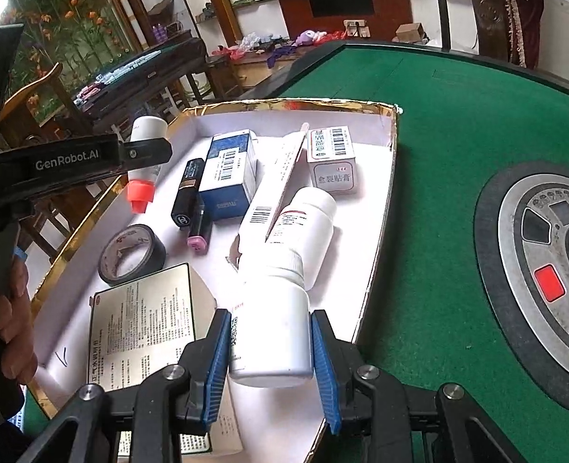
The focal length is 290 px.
Question: does the camera sit more than 10 cm from the spot at [172, 137]
Return a boolean.
Answer: True

Question: how far is it the spot at [115, 43] to the spot at [165, 392]
[centimetres] Roughly is fine. Number only.
Answer: 338

Question: Distance of the spot at [470, 205] from the lens, in centimetres? Roughly is fine. Number only.
Answer: 19

Question: How distant is the spot at [179, 75] from the spot at [181, 392], in centimetres? Roughly is fine. Number only.
Answer: 175

Question: Which sits further from the lens, the spot at [115, 43] or the spot at [181, 392]?
Answer: spot at [115, 43]

Question: camera distance: the spot at [449, 193] less than the spot at [179, 75]? Return a boolean.
Answer: True

